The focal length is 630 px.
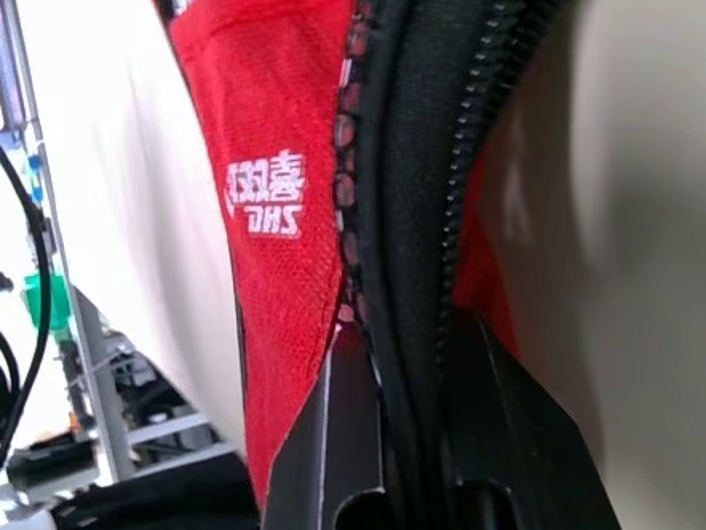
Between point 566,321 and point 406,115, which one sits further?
point 566,321

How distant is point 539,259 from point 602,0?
0.122 ft

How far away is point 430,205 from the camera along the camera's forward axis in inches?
2.71

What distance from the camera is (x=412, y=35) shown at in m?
0.066

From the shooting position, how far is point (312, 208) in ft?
0.365

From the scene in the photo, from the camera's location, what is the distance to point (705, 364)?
0.078 metres

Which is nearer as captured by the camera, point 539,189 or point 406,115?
point 406,115

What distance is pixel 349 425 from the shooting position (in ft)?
0.218

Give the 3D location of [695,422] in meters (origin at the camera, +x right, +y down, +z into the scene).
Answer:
(0.044, 0.020, 0.081)

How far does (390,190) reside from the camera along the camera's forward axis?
0.223 ft

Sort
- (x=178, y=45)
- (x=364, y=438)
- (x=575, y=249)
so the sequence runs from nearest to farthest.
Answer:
(x=364, y=438)
(x=575, y=249)
(x=178, y=45)

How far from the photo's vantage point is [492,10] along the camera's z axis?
66 millimetres

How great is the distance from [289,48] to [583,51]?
0.054 m

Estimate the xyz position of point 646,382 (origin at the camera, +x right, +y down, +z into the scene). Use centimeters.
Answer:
(4.0, 1.6, 8.5)

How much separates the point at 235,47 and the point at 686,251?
8.7cm

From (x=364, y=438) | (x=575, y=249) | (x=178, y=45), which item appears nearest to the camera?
(x=364, y=438)

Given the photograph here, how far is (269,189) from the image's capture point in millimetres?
118

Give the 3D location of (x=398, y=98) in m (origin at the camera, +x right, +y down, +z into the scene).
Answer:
(0.005, -0.017, 0.067)

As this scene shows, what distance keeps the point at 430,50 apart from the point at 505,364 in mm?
36

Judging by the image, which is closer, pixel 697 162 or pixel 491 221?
pixel 697 162

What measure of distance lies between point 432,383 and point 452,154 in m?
0.025

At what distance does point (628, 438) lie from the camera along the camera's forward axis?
0.089 m

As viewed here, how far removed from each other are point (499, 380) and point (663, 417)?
1.17 inches
